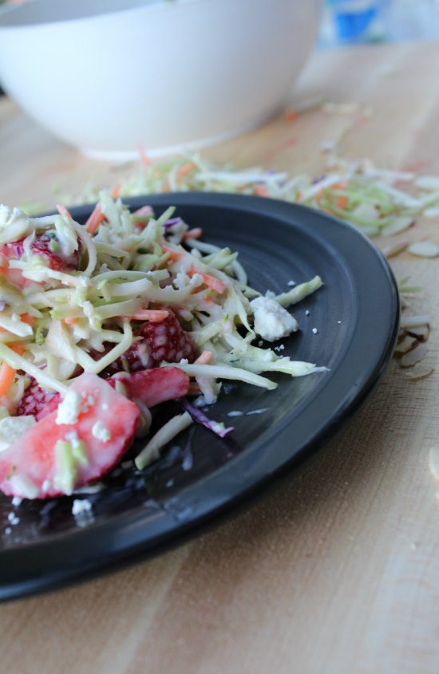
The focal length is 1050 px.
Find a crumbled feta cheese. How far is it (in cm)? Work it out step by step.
Position in the image: (272, 319)
Opposite edges: (251, 301), (289, 334)
Size in the image = √((289 − 251)² + (334 − 301)²) = 50 px
Actual size ≈ 1.8 cm
Distance = focal length × actual size ÷ size in the image = 1050 × 1.8 ÷ 50 = 37.8 cm
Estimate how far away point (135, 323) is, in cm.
37.4
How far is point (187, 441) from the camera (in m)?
0.335
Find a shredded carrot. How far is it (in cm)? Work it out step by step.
Position in the image: (149, 315)
Opposite edges: (122, 317), (168, 314)
Size in the image = √((168 − 122)² + (317 − 314)²) = 46 px
Actual size ≈ 1.6 cm
Distance = focal length × actual size ÷ size in the image = 1050 × 1.6 ÷ 46 = 36.5 cm
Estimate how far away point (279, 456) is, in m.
0.302
